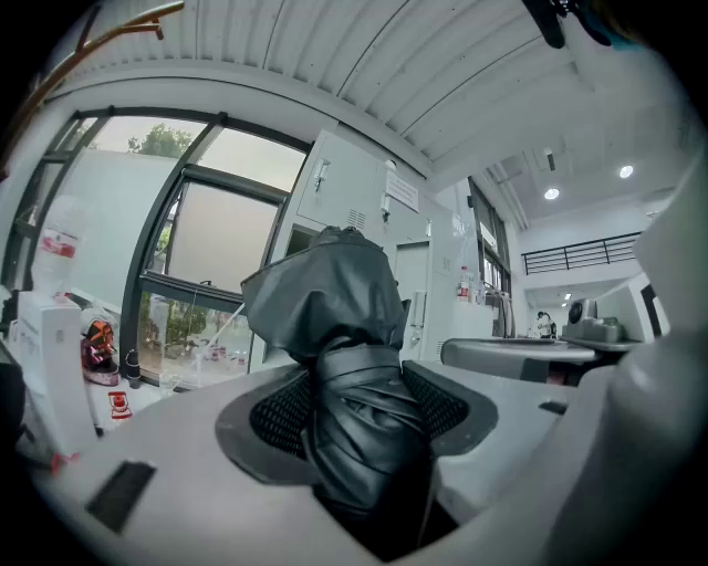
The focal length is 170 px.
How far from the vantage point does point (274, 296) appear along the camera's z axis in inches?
3.18

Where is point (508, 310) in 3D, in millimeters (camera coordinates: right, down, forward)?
(2166, 394, 1859)

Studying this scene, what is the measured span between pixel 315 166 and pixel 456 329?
1030mm

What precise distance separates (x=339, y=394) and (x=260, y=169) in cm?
163.1

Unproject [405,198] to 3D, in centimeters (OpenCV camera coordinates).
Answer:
(24.3, -40.7, 74.0)

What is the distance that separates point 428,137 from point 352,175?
1509 millimetres

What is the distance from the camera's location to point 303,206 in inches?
19.49

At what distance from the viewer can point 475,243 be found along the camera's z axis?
1.13 m

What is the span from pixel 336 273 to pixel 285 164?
1649mm

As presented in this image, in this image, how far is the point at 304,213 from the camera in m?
0.50

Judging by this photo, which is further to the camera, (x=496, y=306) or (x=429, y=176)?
(x=496, y=306)

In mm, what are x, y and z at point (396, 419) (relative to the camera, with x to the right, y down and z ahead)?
(19, 64, 63)

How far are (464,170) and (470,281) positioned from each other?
1322 mm

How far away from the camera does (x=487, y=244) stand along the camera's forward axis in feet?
9.89

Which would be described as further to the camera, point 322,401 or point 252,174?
point 252,174

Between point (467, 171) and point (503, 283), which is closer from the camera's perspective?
point (467, 171)

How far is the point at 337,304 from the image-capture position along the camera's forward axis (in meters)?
0.08

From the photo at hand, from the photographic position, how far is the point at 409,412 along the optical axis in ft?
0.22

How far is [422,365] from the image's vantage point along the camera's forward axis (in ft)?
0.26

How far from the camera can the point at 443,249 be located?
857 millimetres

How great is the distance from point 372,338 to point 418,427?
50mm

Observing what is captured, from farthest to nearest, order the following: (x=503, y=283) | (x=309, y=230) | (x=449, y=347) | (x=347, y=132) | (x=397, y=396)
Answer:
(x=503, y=283), (x=347, y=132), (x=309, y=230), (x=449, y=347), (x=397, y=396)

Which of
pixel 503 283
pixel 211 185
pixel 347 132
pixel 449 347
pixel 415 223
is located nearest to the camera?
pixel 449 347
